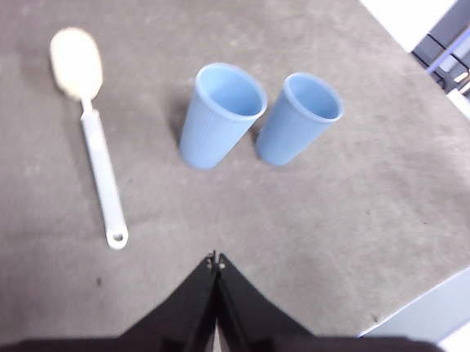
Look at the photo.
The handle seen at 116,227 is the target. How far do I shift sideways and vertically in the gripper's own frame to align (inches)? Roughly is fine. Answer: left: 4 inches, down: 4 inches
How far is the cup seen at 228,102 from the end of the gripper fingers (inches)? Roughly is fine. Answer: 14 inches
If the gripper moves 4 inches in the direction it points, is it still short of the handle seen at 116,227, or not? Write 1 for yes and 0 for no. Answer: 1
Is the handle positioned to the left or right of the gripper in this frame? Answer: left
